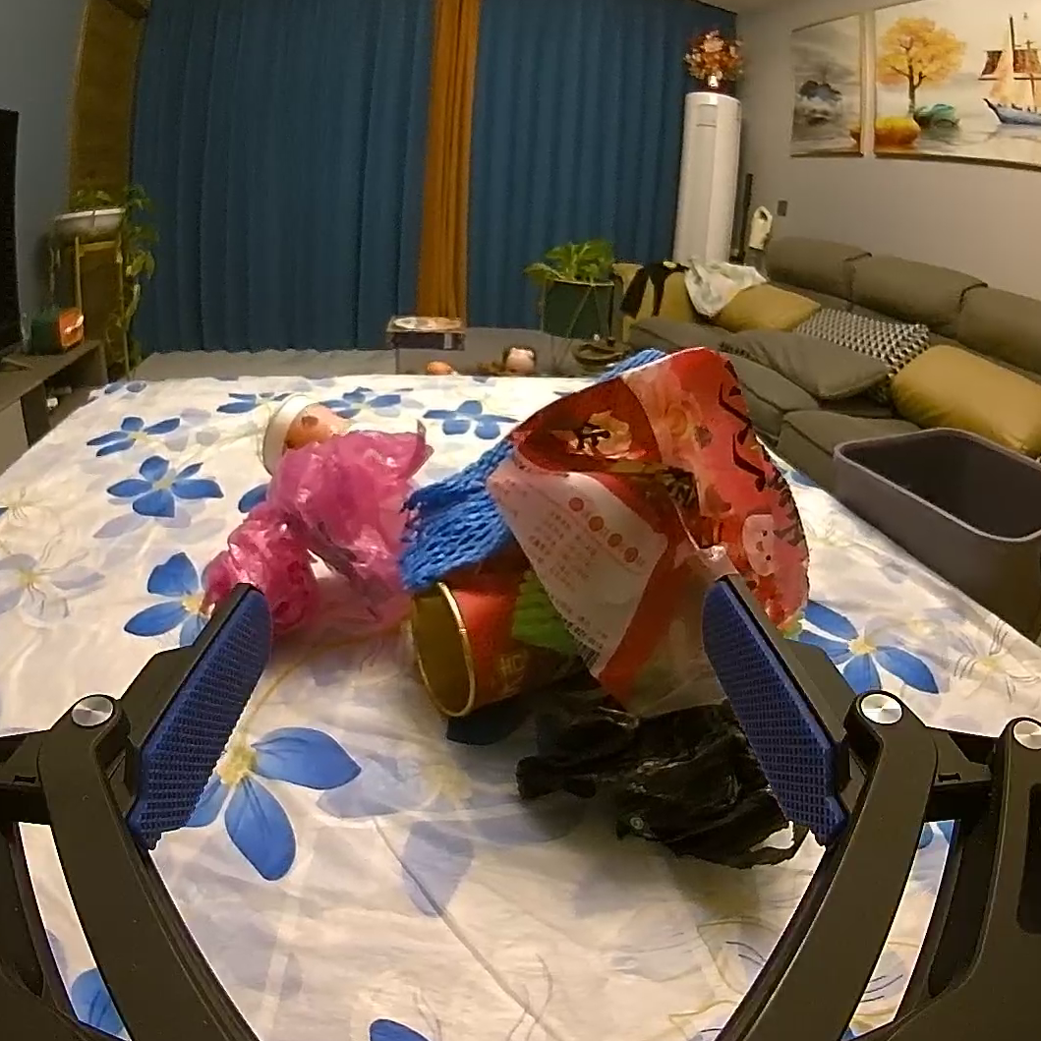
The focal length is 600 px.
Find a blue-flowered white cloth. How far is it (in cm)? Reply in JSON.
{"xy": [398, 920], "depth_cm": 15.5}
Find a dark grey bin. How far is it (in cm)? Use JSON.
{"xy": [966, 502], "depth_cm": 50.5}
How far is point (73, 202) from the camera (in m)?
1.917
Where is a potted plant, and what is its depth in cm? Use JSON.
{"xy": [573, 276], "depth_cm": 156.0}
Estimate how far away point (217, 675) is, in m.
0.086
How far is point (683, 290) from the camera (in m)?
2.797
